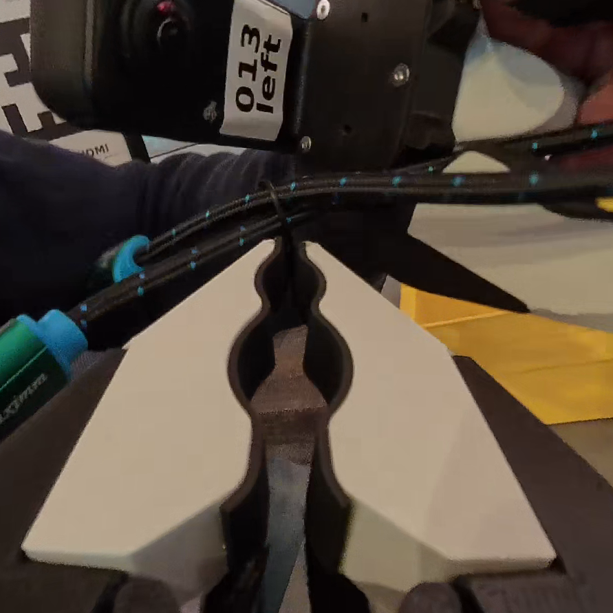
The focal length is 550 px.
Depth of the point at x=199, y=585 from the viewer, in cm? Measured from the camera, the point at x=199, y=585 is 7.3 centimetres away.
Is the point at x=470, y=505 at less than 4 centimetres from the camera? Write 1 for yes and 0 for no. 0
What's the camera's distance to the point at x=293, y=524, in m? Seen from the camera, the point at x=293, y=524 lies at a depth of 0.427 metres.
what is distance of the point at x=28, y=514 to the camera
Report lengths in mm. The distance from the camera to the point at x=28, y=514 is 67 millimetres.
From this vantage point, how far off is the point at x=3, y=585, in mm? The point at x=3, y=585 appears at a camera distance of 60 millimetres.
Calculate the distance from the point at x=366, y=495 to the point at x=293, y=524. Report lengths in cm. Measured in 3D, the distance from the point at x=366, y=495 to the point at x=293, y=524 is 38.4 centimetres.
